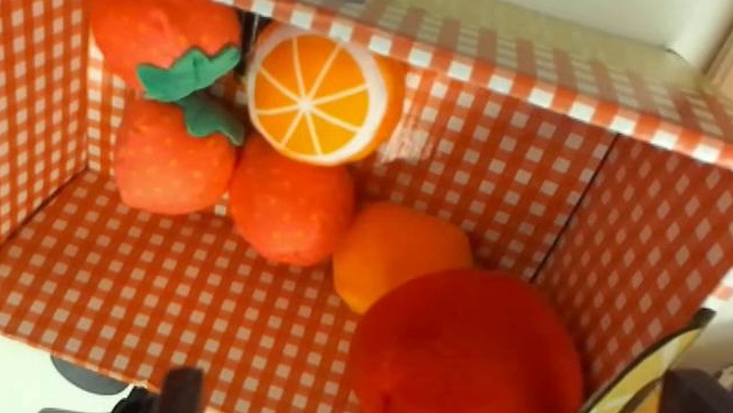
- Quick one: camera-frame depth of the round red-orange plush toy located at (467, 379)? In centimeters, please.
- approx. 27.2 centimeters
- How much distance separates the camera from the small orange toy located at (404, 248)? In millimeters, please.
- approx. 336 millimeters
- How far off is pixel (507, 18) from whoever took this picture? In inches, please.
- approx. 11.3 inches
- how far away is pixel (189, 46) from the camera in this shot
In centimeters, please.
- approx. 29.6 centimeters
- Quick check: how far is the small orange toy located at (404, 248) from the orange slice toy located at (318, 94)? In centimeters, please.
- approx. 7.5 centimeters
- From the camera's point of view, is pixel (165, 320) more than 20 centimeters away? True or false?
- true
